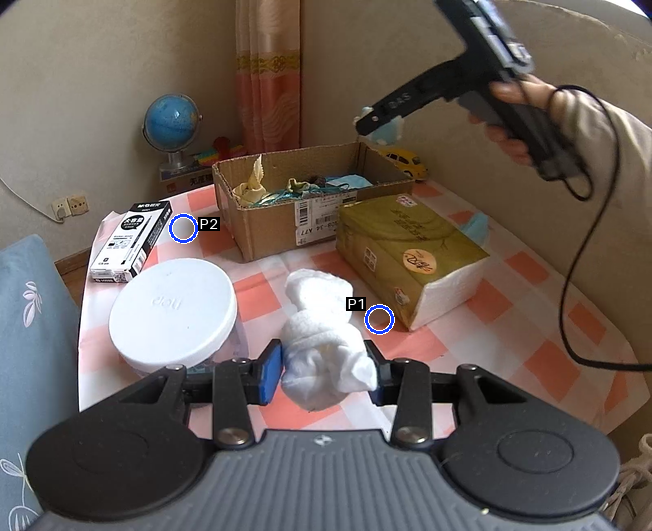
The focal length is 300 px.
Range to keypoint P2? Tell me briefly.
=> I'd say 0.380 m.
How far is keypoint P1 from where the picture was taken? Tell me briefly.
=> Maybe 0.274 m.
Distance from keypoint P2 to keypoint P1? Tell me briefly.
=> It comes to 0.284 m.
